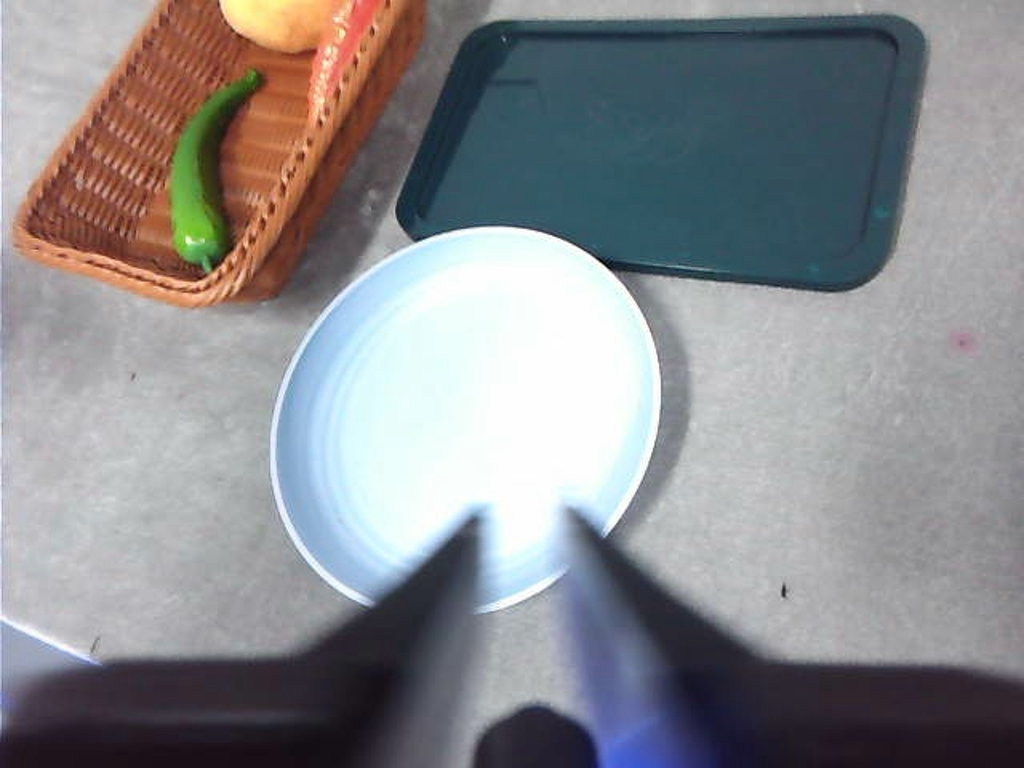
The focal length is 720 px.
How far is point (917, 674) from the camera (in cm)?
5.7
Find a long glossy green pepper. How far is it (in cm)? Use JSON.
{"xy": [197, 200], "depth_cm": 43.0}
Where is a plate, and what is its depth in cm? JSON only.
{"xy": [477, 376], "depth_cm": 37.7}
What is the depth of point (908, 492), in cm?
29.6
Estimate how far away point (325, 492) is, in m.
0.376
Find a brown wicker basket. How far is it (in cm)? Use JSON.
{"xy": [93, 216], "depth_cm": 47.3}
